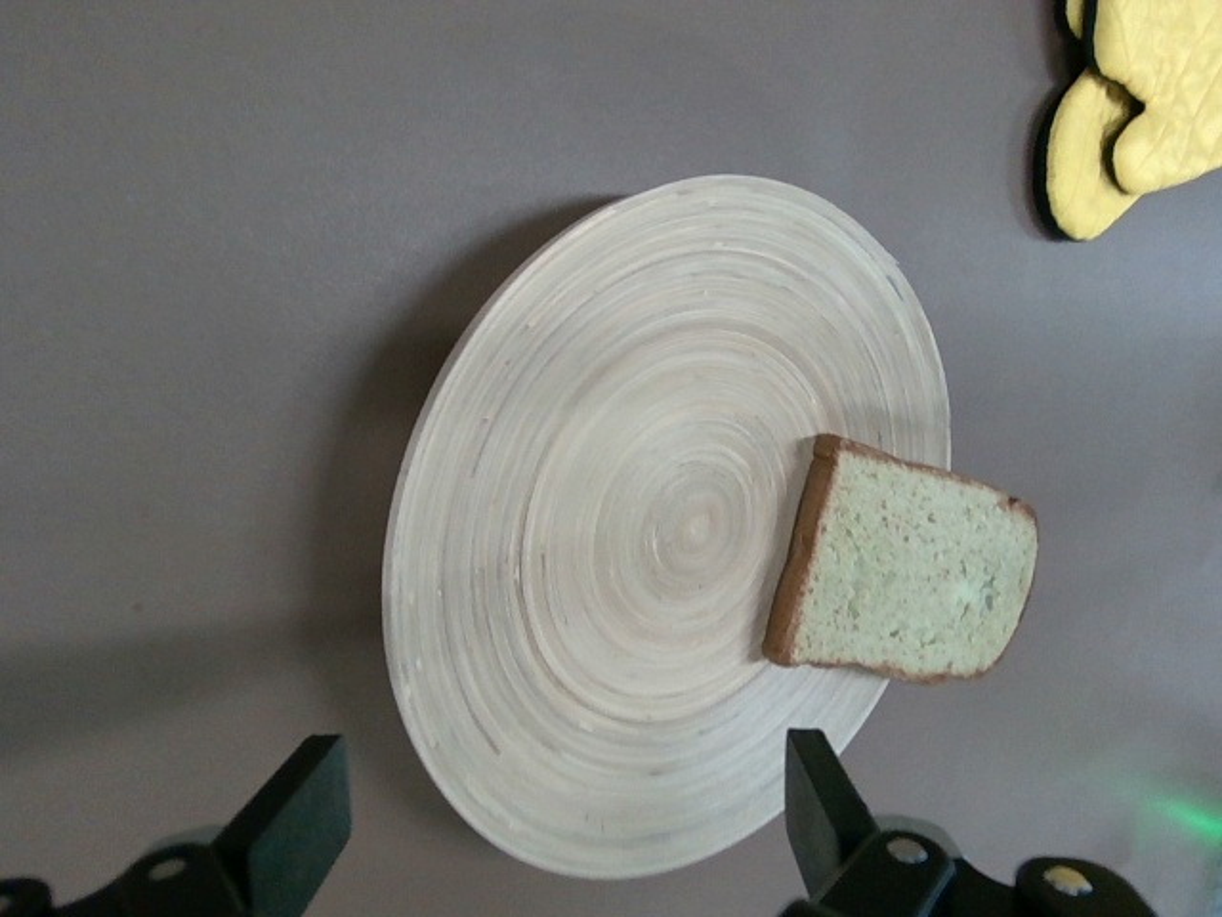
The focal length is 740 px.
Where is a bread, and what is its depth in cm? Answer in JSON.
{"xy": [905, 577], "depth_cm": 37.6}
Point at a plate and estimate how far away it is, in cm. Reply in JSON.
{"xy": [604, 472], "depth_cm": 30.8}
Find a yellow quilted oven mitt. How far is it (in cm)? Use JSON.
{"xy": [1156, 46], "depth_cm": 45.9}
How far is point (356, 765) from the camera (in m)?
0.290
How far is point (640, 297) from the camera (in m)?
0.285
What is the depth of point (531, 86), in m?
0.279
